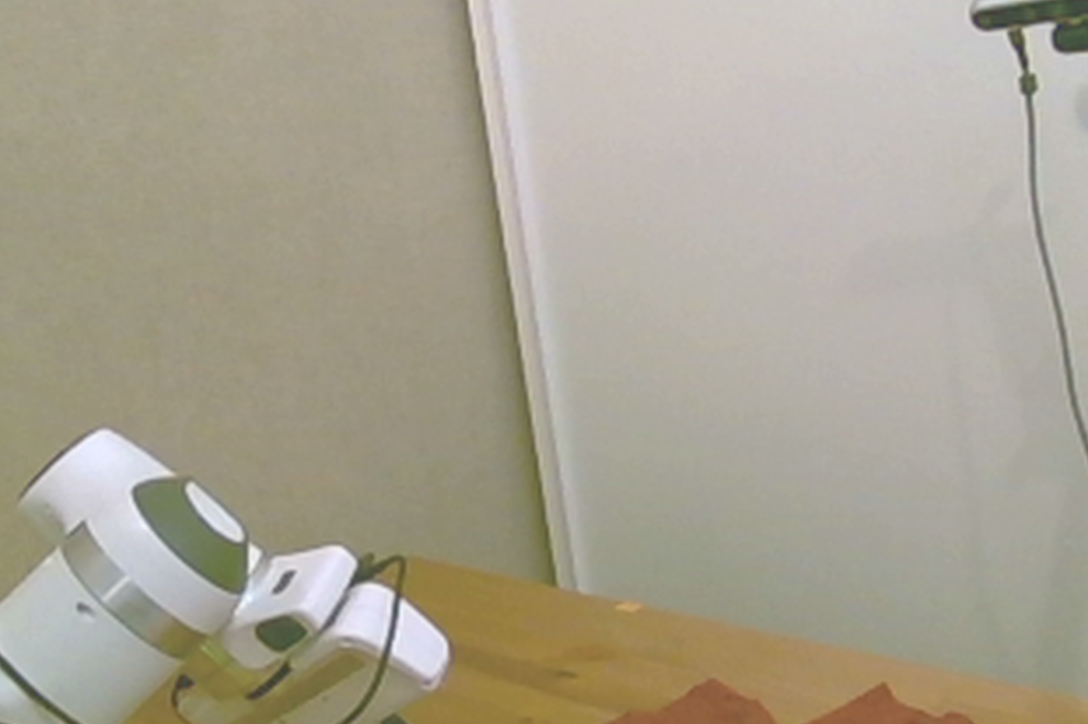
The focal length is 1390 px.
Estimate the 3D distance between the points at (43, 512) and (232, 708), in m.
0.187
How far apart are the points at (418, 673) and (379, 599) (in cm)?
5.1
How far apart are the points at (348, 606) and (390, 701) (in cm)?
7.0
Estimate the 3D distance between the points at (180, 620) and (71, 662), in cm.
5.8
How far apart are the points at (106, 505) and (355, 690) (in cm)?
20.2
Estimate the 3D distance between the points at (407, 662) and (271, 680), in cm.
9.4
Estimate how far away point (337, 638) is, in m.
0.836
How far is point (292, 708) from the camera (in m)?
0.894
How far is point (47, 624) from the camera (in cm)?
73.3
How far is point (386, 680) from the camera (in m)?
0.858
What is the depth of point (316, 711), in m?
0.890
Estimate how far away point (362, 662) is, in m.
0.855
